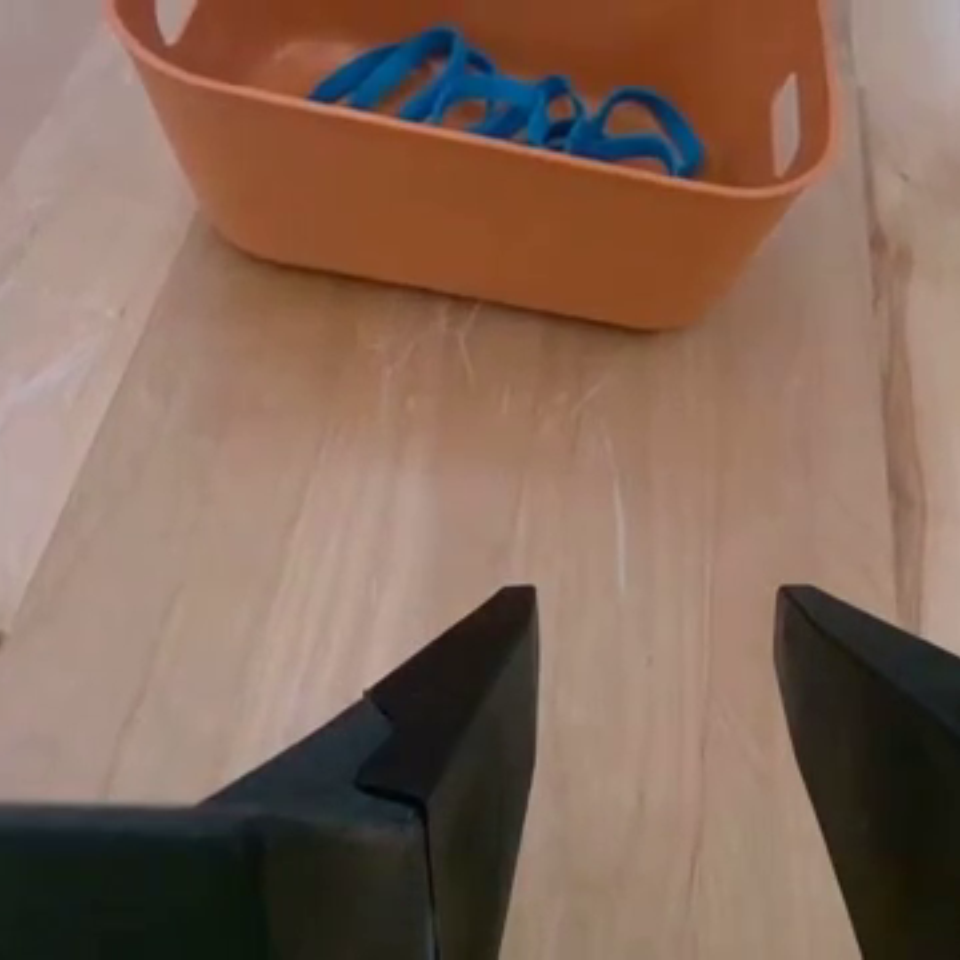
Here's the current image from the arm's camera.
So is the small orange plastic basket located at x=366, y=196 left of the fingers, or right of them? left
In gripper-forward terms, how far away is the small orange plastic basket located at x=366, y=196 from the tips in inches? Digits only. 3.7
